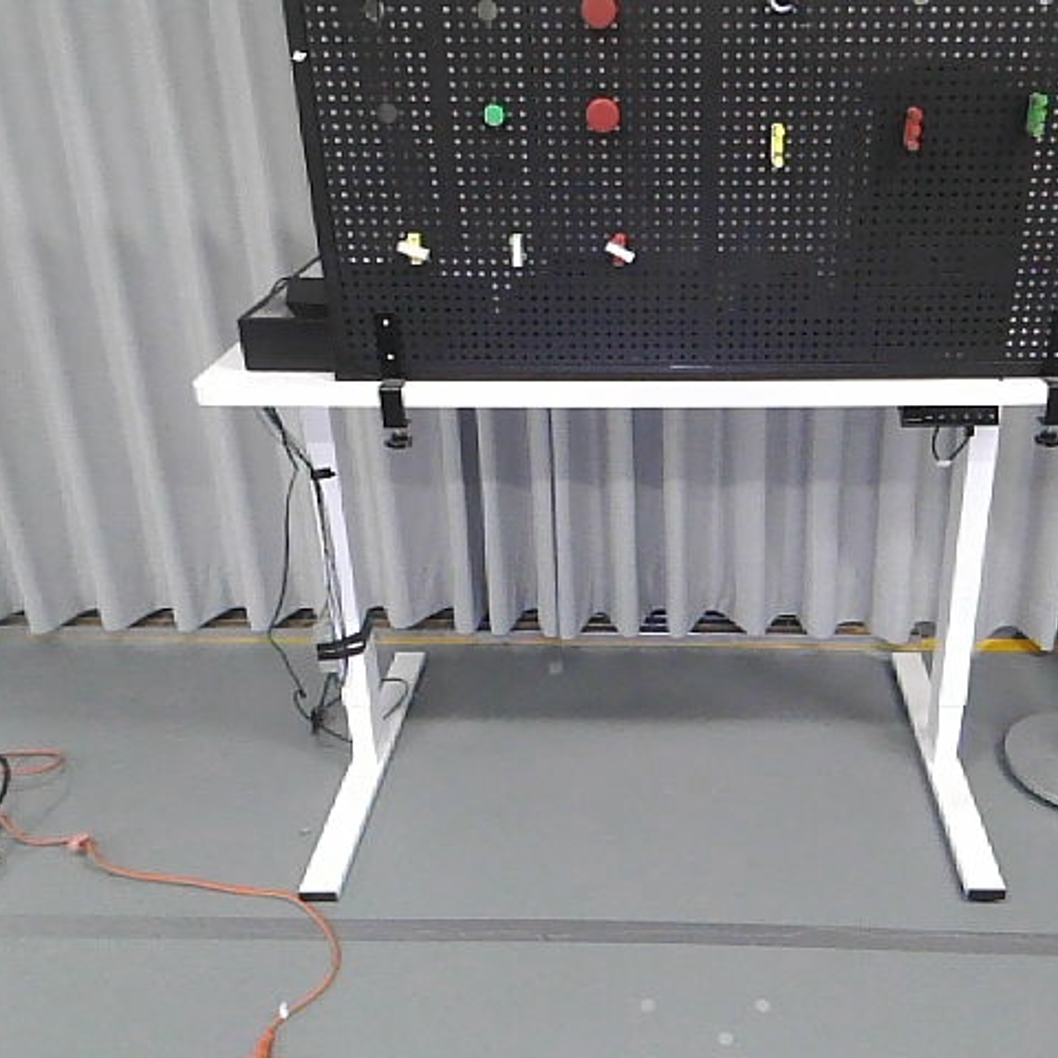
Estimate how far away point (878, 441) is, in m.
2.202
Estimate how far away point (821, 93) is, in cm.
127.1
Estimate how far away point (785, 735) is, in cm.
210.0
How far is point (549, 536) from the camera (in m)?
2.256
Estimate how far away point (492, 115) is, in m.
1.281
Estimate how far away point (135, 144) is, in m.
2.041
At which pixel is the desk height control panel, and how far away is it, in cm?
(929, 413), 139.8 cm
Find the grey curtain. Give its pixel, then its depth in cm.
(133, 159), 205.3 cm
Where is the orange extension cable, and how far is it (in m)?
(84, 843), 1.873 m
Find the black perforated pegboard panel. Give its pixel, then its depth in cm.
(538, 190), 132.0 cm
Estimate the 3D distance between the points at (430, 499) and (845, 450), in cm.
88.5
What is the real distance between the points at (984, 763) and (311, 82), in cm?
161.1
